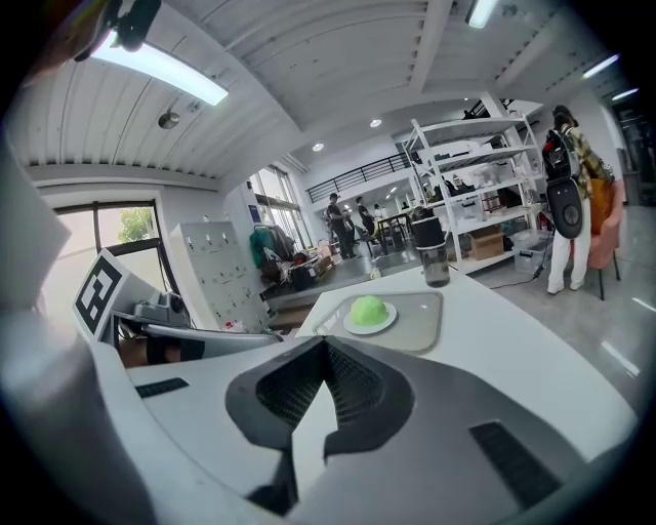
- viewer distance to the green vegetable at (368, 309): 1.3 ft.
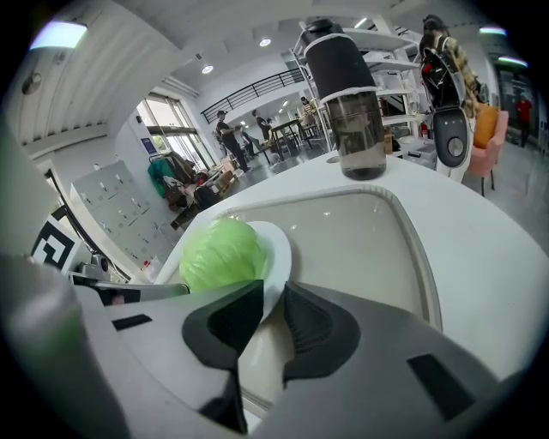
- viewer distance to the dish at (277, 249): 0.4 ft.
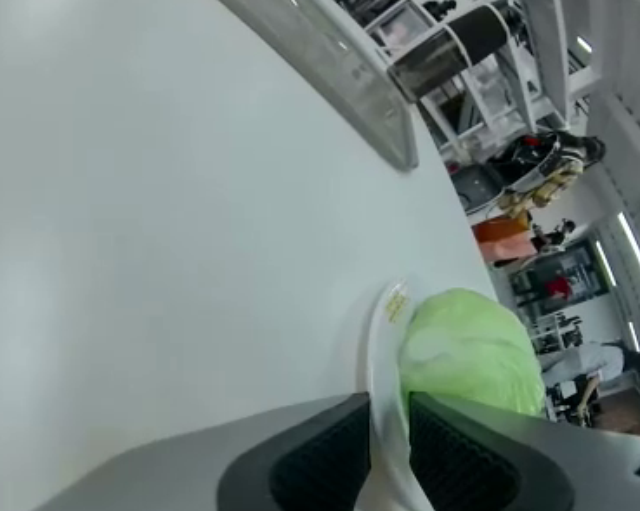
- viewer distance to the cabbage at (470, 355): 0.4 ft.
